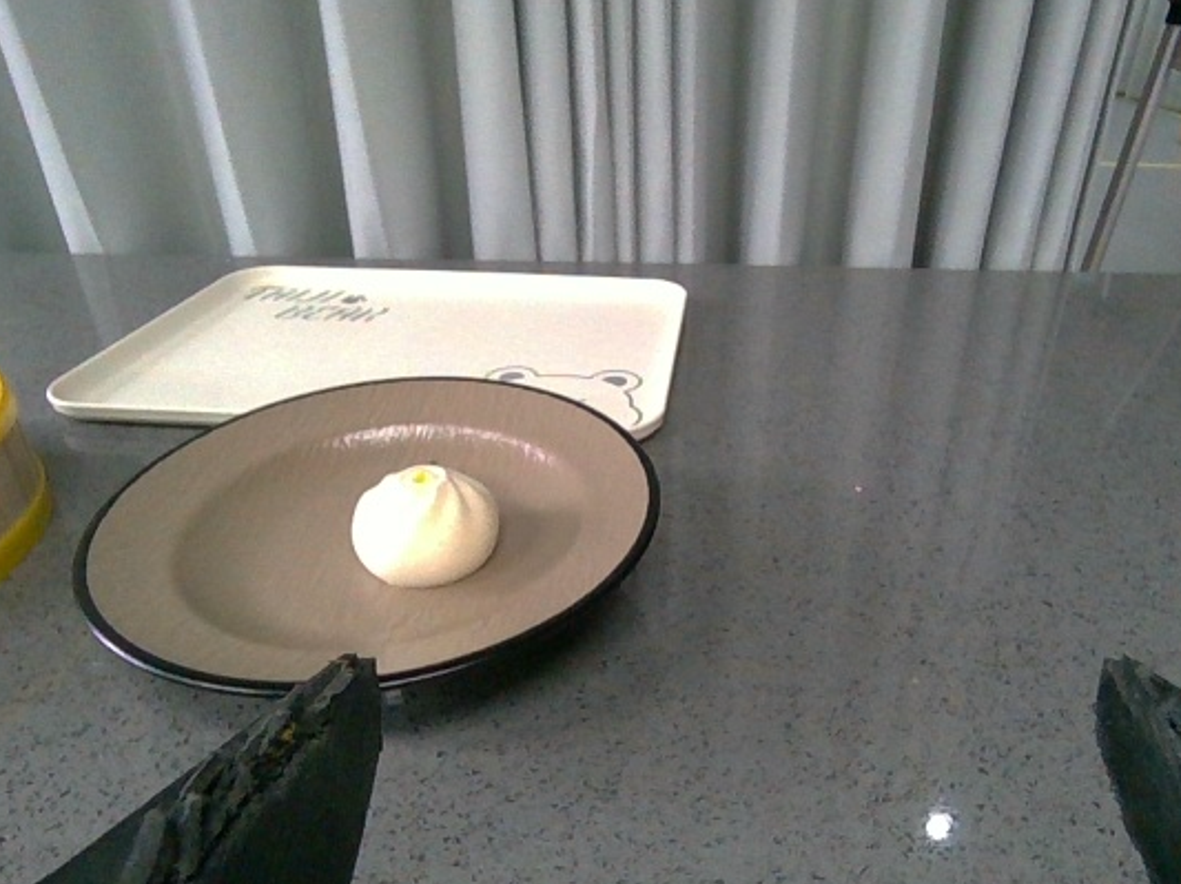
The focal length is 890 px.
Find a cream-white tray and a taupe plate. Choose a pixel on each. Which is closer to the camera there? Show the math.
Cream-white tray: pixel (271, 335), depth ≈ 63.1 cm
Taupe plate: pixel (220, 574), depth ≈ 34.6 cm
Compare the depths: 34.6 < 63.1
Closer to the camera: taupe plate
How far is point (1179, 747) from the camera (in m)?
0.085
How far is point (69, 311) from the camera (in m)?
0.679
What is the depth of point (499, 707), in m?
0.319
